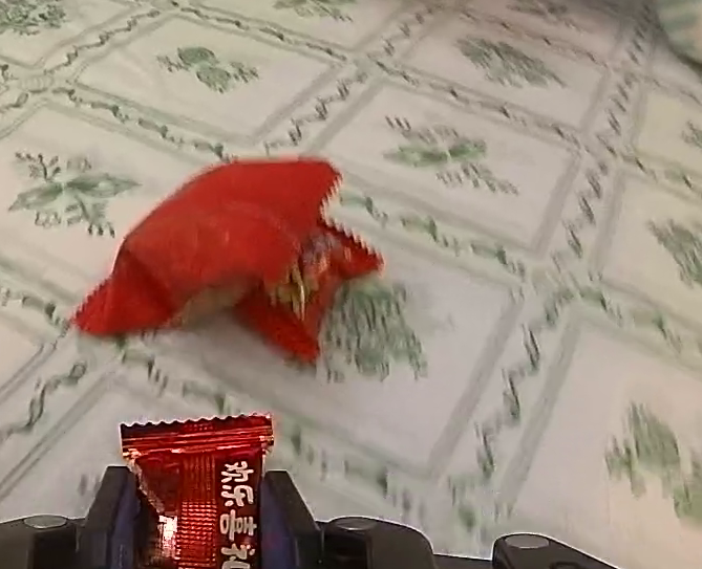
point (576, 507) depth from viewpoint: 18.0cm.
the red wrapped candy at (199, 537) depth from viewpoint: 12.7cm.
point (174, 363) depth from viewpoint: 19.5cm.
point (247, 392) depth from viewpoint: 19.3cm.
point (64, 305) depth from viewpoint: 20.4cm.
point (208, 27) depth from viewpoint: 32.4cm.
